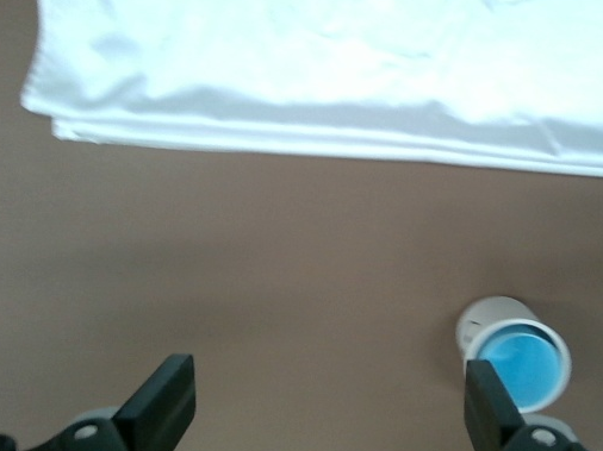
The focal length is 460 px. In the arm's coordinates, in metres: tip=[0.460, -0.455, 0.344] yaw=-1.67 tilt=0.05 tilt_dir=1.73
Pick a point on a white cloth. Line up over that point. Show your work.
White cloth: pixel (566, 45)
Going straight down, the gripper lands at: (367, 230)
Gap right in the picture ≈ 0.206 m
Gap up in the picture ≈ 0.188 m
Picture right, in the arm's axes = (cos(yaw), sin(yaw)) = (cos(-1.67), sin(-1.67)) = (-0.099, -0.995)
Picture up, in the arm's axes = (-sin(yaw), cos(yaw)) = (0.995, -0.099)
Move = gap right × picture right + gap up × picture up = 0.206 × (-0.099, -0.995) + 0.188 × (0.995, -0.099) = (0.167, -0.224) m
Goal = tip + move = (0.460, -0.455) + (0.167, -0.224) = (0.627, -0.679) m
Distance to move = √(0.167² + (-0.224)²) = 0.279 m
Lined up before moving (within 0.02 m)? 0.279 ≥ 0.02, so no
